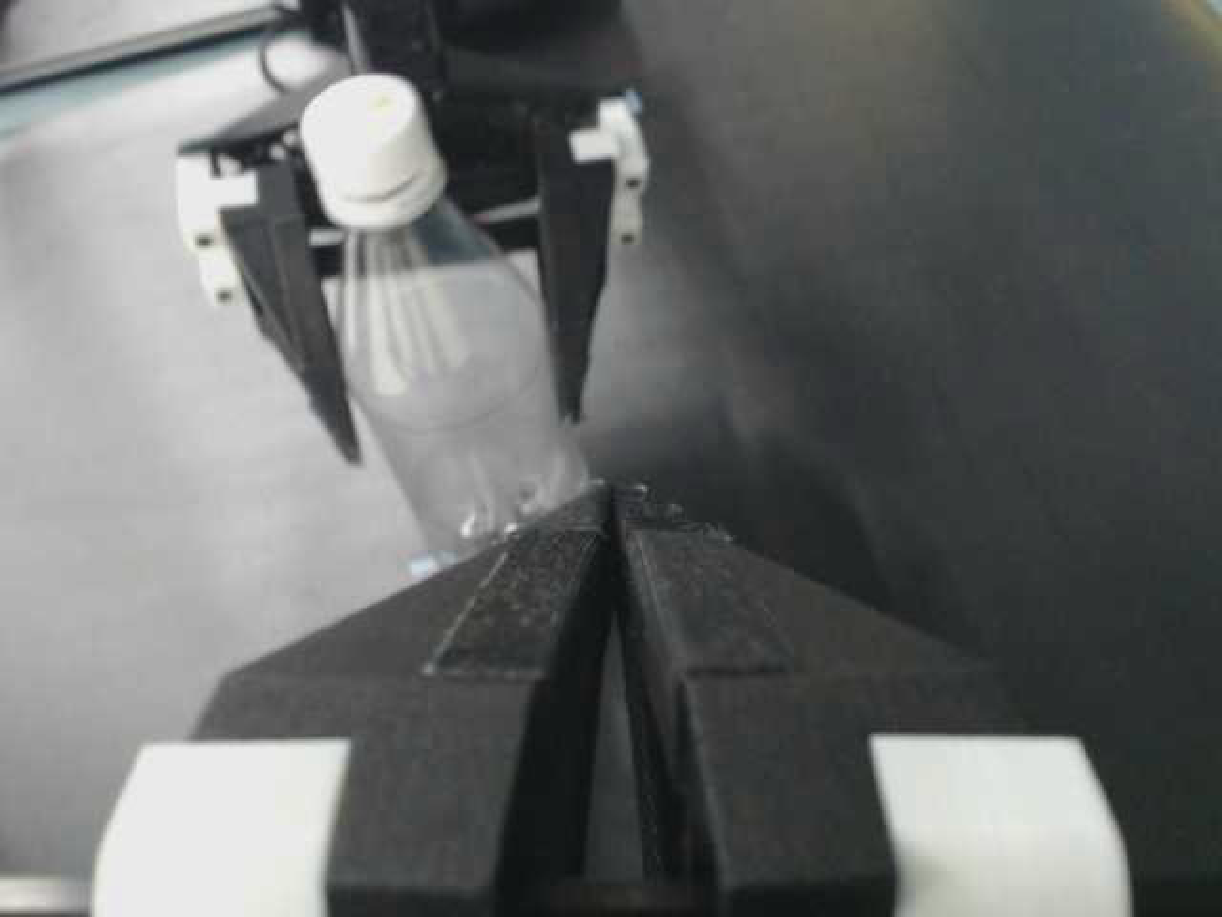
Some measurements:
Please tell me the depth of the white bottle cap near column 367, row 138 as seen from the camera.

33.2 centimeters, roughly.

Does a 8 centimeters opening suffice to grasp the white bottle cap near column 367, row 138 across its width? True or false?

true

